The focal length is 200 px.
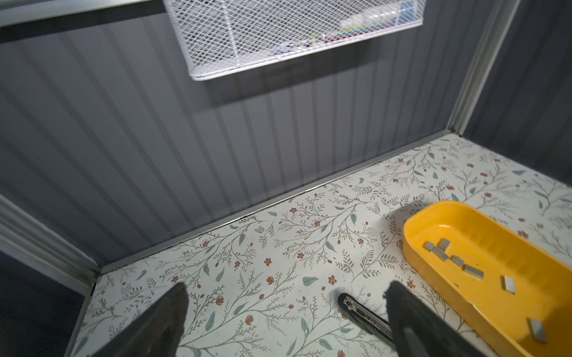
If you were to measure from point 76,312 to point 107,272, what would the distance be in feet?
0.281

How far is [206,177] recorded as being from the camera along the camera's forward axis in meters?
0.502

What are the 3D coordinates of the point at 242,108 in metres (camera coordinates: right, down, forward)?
(-0.097, -0.144, 0.441)

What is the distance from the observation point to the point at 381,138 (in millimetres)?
645

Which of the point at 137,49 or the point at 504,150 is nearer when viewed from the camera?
the point at 137,49

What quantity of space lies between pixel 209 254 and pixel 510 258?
0.601 m

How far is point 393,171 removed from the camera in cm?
59.3

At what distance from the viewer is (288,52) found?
0.296 metres

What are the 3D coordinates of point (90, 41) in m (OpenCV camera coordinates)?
(-0.298, -0.196, 0.305)

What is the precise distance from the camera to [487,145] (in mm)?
661

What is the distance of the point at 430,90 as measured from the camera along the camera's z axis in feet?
1.995

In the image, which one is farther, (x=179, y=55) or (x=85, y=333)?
(x=85, y=333)

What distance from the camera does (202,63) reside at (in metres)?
0.268

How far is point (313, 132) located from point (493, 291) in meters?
0.457

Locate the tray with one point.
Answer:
(414, 247)

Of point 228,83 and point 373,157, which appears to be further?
point 373,157

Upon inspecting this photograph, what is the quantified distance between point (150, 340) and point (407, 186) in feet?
1.983

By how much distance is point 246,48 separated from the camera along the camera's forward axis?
275mm
